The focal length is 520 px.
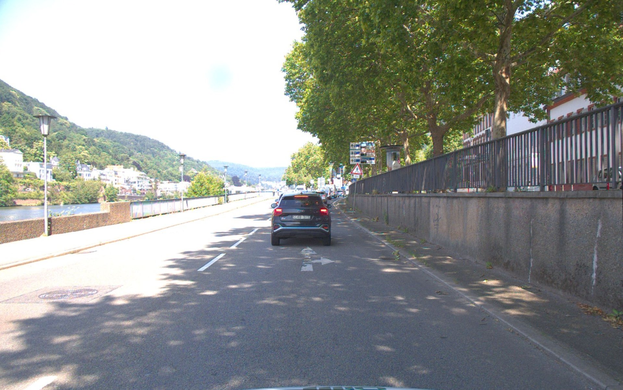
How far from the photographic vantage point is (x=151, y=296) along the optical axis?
7787 mm

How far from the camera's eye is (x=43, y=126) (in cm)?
1905

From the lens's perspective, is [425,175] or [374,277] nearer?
[374,277]

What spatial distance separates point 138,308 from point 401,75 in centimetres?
1716

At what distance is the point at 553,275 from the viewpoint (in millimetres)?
7703

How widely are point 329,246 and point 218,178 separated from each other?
1988 inches

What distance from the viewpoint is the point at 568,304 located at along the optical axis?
668 centimetres

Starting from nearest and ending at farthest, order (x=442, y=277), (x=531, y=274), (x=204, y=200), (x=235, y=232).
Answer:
(x=531, y=274), (x=442, y=277), (x=235, y=232), (x=204, y=200)

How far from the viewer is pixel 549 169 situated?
8.23 meters

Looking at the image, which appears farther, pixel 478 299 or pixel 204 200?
pixel 204 200

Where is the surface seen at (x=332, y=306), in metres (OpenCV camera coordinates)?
(0.21, 1.44, 6.90)

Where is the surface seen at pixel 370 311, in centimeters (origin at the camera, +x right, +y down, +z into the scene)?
(70, 147, 677)

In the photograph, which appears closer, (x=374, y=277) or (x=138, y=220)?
(x=374, y=277)

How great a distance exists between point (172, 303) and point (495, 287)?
4781 millimetres

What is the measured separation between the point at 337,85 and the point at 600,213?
2080 cm

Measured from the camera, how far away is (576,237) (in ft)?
23.3

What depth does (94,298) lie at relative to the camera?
7.80 meters

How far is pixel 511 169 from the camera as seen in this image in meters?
9.74

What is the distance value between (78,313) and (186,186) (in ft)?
164

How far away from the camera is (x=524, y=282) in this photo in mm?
8255

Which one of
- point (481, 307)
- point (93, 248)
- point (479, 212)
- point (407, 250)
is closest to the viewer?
point (481, 307)

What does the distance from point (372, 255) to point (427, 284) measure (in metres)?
4.04

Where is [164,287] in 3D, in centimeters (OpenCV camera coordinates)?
(-246, 147, 845)
